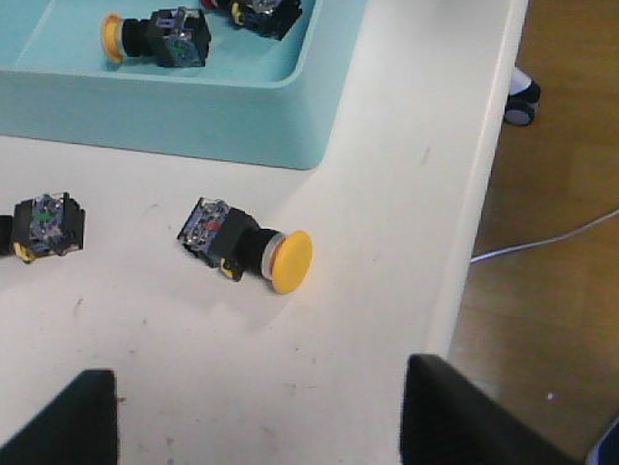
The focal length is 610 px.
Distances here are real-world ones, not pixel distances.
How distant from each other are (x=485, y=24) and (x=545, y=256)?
853mm

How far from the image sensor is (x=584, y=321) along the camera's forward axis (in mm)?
1111

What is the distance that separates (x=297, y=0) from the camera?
430mm

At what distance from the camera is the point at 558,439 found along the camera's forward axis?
104.3cm

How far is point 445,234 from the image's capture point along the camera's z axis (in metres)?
0.36

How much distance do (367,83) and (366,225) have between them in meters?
0.10

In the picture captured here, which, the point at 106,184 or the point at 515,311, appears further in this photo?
the point at 515,311

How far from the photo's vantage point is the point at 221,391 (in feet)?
1.15

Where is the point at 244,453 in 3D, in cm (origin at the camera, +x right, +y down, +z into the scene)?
(-3.5, 11.8, 33.5)

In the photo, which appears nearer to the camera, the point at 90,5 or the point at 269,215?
the point at 269,215

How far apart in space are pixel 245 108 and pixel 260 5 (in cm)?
12.7

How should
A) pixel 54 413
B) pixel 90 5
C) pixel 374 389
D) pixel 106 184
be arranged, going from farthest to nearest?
pixel 90 5, pixel 106 184, pixel 374 389, pixel 54 413

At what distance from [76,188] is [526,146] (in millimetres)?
1052

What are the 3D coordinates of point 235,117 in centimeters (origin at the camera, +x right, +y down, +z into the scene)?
(-4.2, -6.6, 34.3)

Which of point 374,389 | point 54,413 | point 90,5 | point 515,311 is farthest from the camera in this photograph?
point 515,311

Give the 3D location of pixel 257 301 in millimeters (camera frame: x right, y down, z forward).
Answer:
(-31, 41, 367)

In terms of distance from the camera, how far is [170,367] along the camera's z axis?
1.191 feet

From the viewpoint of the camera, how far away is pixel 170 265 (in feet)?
1.28

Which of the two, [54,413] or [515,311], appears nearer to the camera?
[54,413]

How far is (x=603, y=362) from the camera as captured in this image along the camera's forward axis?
1.08 m

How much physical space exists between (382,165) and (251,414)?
0.547 feet

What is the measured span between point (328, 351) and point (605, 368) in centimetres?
88.9

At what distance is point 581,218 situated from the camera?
46.99 inches
